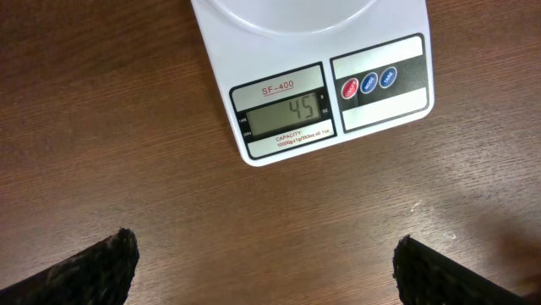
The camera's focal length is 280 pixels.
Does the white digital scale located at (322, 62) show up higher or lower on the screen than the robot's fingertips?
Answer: higher
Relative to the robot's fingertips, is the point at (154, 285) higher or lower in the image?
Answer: lower
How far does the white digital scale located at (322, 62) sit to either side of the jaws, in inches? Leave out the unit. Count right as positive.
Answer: 1.4
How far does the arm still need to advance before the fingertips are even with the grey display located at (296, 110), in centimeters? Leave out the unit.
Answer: 12.2
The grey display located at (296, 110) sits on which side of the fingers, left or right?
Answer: right
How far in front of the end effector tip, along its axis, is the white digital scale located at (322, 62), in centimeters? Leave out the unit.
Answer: 12.8
